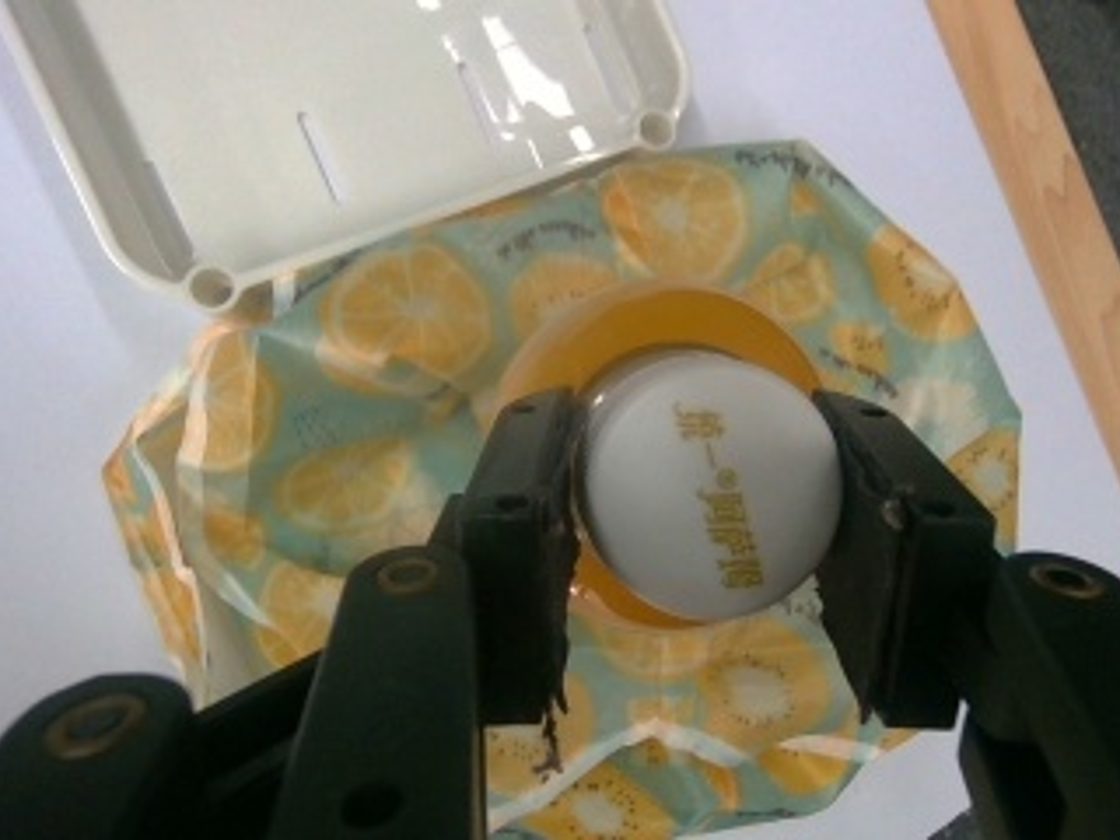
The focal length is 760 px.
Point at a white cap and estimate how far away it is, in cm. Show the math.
Location: (712, 477)
Endpoints: (708, 355), (708, 617)
Apparent size = 617 - 355 = 262 px
Real size: about 3.2 cm
Depth = focal length * real size / apparent size = 760 * 3.2 / 262 = 9.3 cm
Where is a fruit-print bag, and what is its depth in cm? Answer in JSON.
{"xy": [288, 463], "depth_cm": 24.5}
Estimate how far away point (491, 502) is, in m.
0.08
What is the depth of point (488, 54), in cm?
29.8
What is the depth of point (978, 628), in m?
0.07
